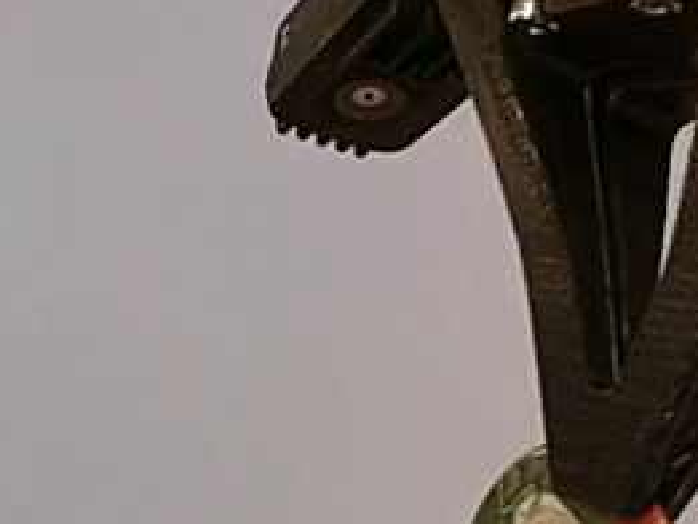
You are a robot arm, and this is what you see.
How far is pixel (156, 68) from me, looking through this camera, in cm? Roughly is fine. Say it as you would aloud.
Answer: Sixty-five centimetres.
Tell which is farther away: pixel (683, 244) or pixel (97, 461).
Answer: Pixel (97, 461).
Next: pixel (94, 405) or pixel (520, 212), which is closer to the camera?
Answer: Pixel (520, 212).
